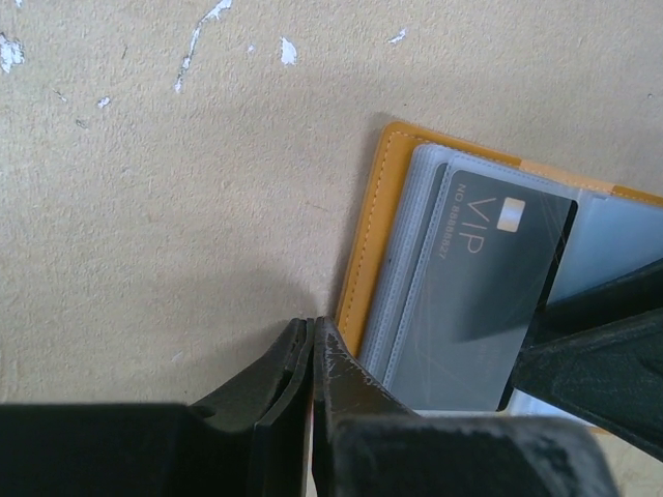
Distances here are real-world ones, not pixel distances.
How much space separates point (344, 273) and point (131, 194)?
71 millimetres

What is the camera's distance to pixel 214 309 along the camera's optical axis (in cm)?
14.1

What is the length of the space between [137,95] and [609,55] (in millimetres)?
171

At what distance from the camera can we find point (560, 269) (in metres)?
0.16

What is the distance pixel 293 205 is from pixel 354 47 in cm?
5.3

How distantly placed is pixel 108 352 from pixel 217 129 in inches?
2.92

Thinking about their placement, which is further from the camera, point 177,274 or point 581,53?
point 581,53

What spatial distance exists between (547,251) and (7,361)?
0.17 metres

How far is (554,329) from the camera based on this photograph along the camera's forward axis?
163 millimetres

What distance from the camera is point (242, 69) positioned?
12.9 cm

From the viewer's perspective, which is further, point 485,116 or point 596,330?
point 485,116

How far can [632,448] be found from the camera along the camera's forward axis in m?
0.23

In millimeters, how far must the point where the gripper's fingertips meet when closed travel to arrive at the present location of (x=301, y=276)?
17

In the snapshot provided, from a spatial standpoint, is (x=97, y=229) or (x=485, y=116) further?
(x=485, y=116)

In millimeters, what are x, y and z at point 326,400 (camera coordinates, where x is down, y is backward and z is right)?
(27, -79, -1)

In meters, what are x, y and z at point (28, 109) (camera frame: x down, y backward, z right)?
(-0.036, -0.115, -0.078)

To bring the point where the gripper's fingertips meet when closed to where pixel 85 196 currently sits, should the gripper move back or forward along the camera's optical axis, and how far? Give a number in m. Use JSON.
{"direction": "back", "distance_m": 0.025}

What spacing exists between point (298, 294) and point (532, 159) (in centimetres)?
10.2

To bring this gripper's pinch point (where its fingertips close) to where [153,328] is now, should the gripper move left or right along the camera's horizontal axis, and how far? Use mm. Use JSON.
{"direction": "left", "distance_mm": 49}

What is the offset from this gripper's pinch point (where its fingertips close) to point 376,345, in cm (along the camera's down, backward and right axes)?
(0.6, -0.2, 2.1)

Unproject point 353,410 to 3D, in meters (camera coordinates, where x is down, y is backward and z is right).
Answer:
(0.027, -0.074, 0.004)

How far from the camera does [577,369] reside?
0.13 m

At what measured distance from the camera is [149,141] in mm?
125

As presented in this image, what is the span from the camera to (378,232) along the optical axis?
0.15 m

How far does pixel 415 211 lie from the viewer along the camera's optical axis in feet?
0.47
